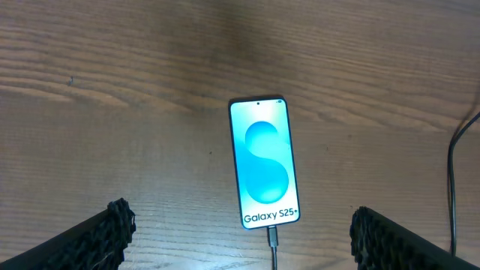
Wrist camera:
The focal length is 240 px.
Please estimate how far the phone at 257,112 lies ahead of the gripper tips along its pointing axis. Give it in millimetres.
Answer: Approx. 216 mm.
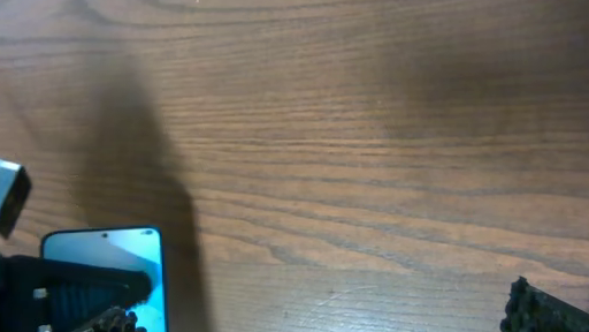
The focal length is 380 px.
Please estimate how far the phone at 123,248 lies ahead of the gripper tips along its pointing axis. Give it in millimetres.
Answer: Approx. 136 mm.
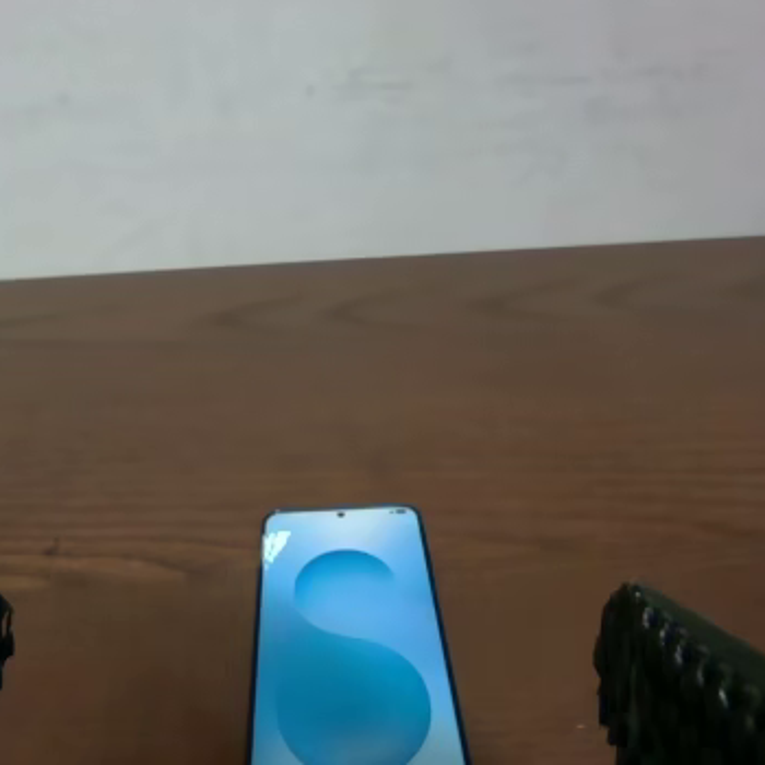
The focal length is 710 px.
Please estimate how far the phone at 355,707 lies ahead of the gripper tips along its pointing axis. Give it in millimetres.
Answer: Approx. 103 mm.
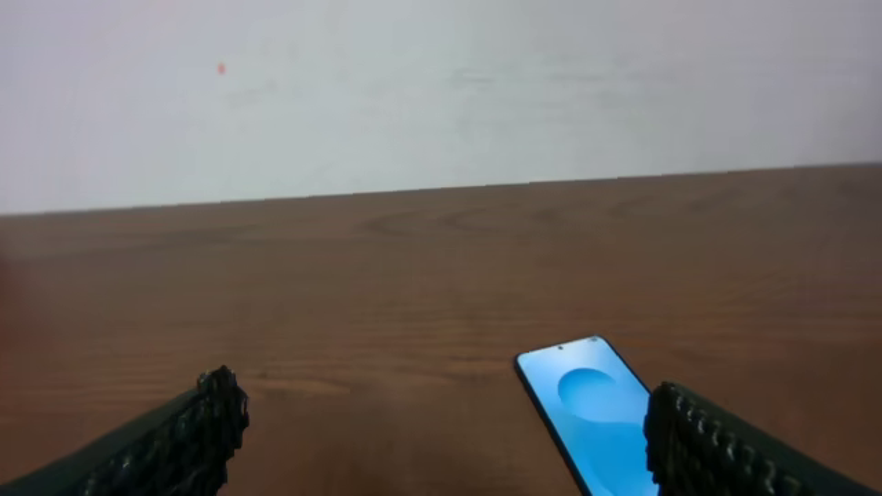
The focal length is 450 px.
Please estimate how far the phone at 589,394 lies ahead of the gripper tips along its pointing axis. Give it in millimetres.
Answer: Approx. 154 mm.
